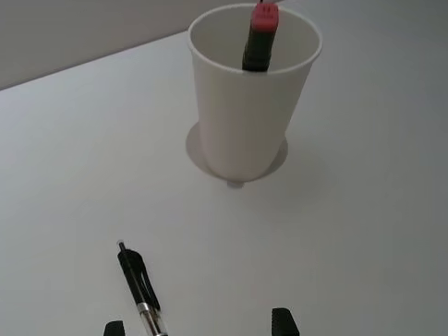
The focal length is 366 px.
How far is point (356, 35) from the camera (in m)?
0.46
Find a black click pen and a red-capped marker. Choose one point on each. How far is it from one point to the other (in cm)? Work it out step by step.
Black click pen: at (151, 322), depth ≈ 23.0 cm
Red-capped marker: at (262, 36), depth ≈ 18.4 cm
Gap across the image ≈ 17.1 cm
Depth gap = 23.0 - 18.4 = 4.6 cm
Distance = √(gap across the image² + depth gap²) = √(17.1² + 4.6²) = 17.7 cm
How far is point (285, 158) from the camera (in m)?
0.33
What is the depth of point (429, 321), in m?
0.25
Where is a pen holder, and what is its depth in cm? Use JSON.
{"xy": [254, 94], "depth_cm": 22.6}
